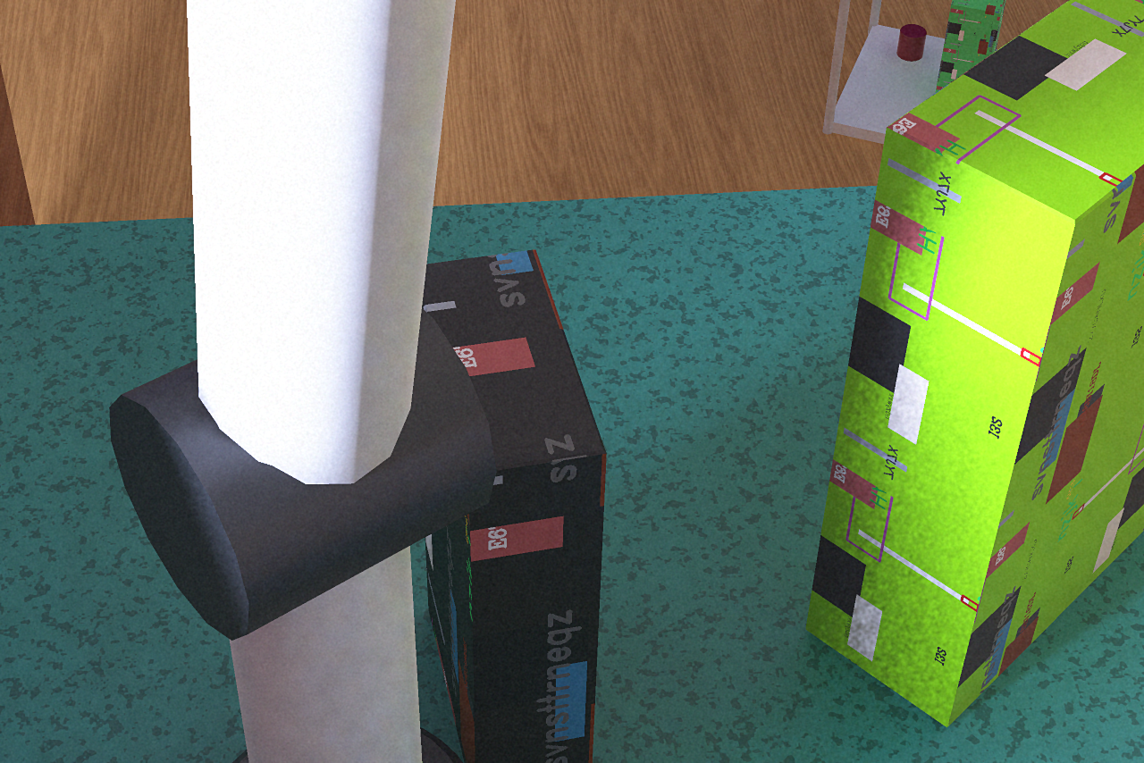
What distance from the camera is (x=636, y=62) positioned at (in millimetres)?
2596

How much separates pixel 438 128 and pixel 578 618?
0.737 ft

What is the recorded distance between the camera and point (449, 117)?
2.497 metres

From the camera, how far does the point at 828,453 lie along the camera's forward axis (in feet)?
2.476

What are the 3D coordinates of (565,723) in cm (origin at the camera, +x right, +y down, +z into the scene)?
(-0.2, 10.7, 60.5)

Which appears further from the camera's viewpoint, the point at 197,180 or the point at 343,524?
the point at 343,524

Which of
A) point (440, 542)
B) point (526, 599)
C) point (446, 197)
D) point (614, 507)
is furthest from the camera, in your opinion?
point (446, 197)

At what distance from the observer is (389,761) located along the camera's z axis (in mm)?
539

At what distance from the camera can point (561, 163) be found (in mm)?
2431

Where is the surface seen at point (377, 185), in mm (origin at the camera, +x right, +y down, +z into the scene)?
(-38, -38, 374)

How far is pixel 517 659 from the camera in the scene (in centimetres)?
57.8

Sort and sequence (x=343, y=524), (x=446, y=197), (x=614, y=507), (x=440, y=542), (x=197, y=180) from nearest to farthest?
1. (x=197, y=180)
2. (x=343, y=524)
3. (x=440, y=542)
4. (x=614, y=507)
5. (x=446, y=197)

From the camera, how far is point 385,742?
20.93 inches

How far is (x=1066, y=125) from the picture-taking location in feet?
1.770

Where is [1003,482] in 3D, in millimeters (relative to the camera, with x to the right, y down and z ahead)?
(129, 30, 578)

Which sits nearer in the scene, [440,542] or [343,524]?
[343,524]

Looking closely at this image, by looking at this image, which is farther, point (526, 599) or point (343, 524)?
point (526, 599)

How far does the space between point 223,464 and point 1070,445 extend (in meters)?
0.287

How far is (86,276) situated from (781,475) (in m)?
0.309

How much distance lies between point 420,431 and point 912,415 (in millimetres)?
192

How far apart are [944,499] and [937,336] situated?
61 mm

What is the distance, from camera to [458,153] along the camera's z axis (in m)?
2.441

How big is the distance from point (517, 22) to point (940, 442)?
214.4cm
